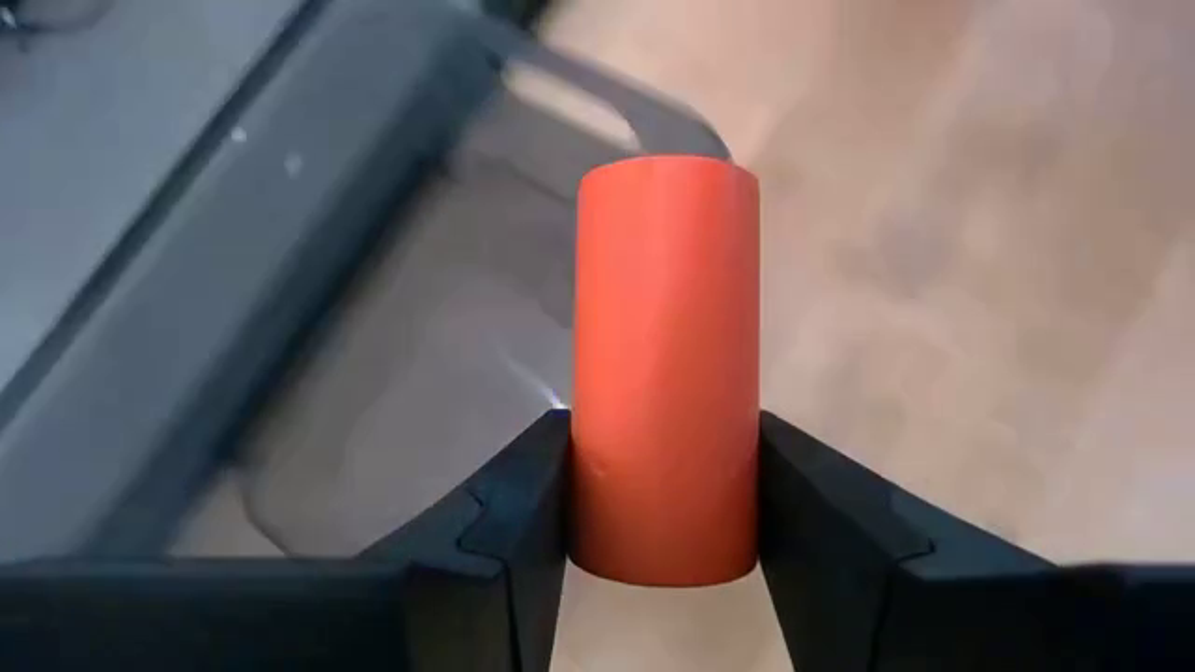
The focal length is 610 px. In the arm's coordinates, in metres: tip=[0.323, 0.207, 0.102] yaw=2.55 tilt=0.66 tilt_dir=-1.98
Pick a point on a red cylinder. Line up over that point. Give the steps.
Red cylinder: pixel (663, 355)
Where the gripper would land: (658, 447)
Gap right in the image ≈ 0.003 m
Gap up in the image ≈ 0.009 m
Image right, in the arm's axes = (cos(yaw), sin(yaw)) = (cos(2.55), sin(2.55)) = (-0.830, 0.558)
Image up, in the arm's axes = (-sin(yaw), cos(yaw)) = (-0.558, -0.830)
Move = gap right × image right + gap up × image up = 0.003 × (-0.830, 0.558) + 0.009 × (-0.558, -0.830) = (-0.008, -0.006) m
Goal = tip + move = (0.323, 0.207) + (-0.008, -0.006) = (0.315, 0.201) m
Length of the move = √((-0.008)² + (-0.006)²) = 0.010 m
Lined up to begin with (within 0.02 m)? 0.010 < 0.02, so yes
